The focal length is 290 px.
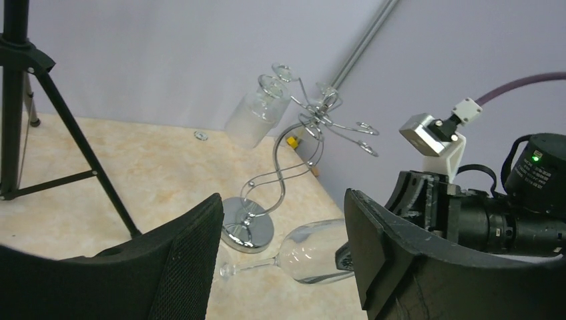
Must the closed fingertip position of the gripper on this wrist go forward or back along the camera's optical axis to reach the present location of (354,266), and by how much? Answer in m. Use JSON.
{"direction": "back", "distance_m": 0.020}

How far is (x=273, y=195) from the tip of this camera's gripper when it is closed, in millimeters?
671

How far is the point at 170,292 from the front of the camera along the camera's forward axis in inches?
3.17

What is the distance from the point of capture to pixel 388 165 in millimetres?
902

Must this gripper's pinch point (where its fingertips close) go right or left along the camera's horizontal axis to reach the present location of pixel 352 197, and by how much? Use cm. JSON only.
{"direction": "right", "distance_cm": 3.0}

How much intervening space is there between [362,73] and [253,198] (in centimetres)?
56.0

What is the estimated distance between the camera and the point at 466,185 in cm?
74.7

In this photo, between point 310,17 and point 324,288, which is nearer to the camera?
point 324,288

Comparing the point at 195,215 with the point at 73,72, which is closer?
the point at 195,215

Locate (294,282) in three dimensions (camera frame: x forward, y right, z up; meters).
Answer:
(0.619, 0.014, -0.263)

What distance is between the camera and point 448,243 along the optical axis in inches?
3.18

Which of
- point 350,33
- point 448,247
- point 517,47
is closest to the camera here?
point 448,247

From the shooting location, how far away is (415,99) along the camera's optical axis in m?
0.844

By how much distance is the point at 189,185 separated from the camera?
672 millimetres

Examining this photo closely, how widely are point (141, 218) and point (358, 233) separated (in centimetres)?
52.7

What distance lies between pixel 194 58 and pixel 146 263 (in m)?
0.722

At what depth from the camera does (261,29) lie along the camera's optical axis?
74.8 centimetres

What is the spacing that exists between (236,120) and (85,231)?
0.311 meters

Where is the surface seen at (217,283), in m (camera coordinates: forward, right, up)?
(0.526, -0.129, -0.225)

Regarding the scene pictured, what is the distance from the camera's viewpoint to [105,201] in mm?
530

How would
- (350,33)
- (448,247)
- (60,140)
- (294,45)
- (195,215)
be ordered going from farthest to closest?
(350,33) → (294,45) → (60,140) → (195,215) → (448,247)

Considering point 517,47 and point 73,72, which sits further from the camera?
point 517,47

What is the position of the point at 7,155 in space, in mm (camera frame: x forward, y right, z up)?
(388, -380, 6)

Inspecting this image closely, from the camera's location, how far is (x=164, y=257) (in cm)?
7.7

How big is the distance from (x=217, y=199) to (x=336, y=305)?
59.4 cm

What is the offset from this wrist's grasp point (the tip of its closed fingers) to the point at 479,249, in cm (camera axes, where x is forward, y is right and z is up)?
(11.6, 17.8, -6.4)

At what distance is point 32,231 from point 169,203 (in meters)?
0.222
